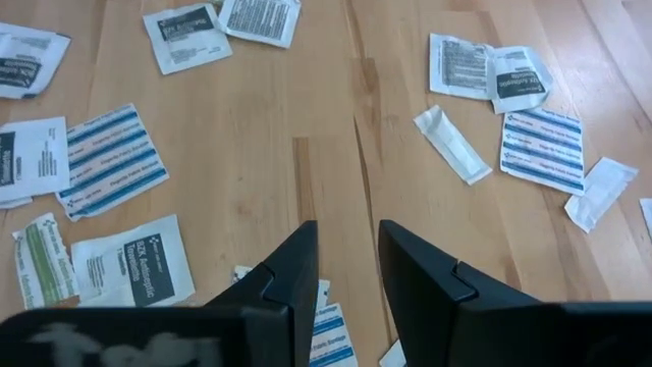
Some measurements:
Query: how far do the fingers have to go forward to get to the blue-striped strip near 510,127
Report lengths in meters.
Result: I'd say 0.141 m.
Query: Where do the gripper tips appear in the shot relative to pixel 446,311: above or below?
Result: The gripper tips appear above pixel 446,311 in the shot.
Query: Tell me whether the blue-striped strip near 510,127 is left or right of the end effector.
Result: My answer: right.
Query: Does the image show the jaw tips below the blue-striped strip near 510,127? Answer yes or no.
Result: Yes.
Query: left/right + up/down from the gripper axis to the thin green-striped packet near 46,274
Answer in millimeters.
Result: You'd move 159 mm left and 52 mm down.
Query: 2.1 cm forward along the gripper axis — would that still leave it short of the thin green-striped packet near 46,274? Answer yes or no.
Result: yes
